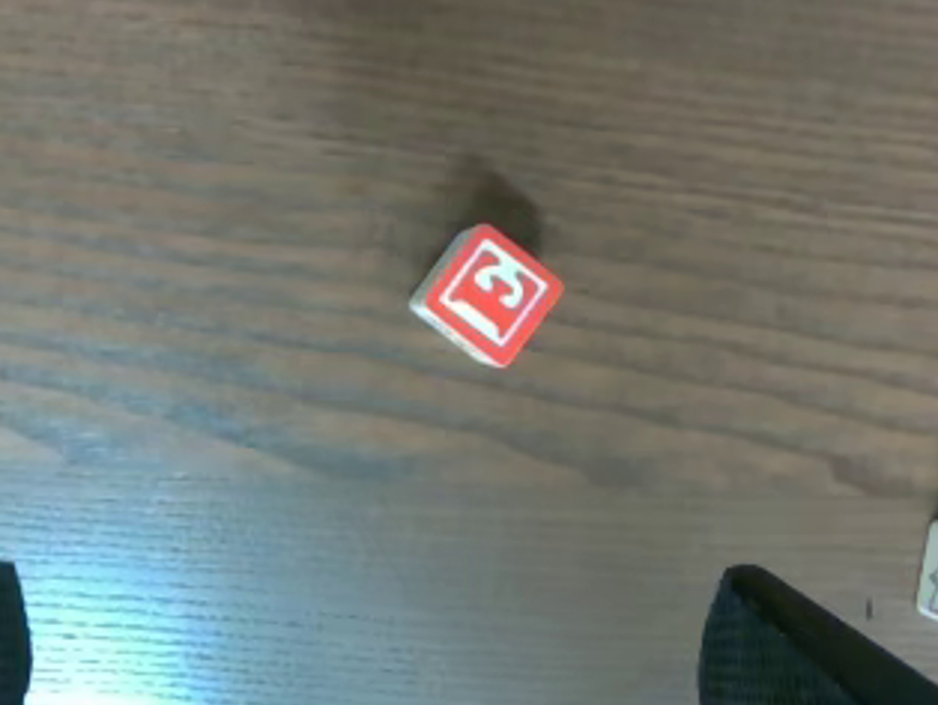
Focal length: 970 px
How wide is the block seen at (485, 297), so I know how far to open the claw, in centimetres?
It's about 3 cm across.
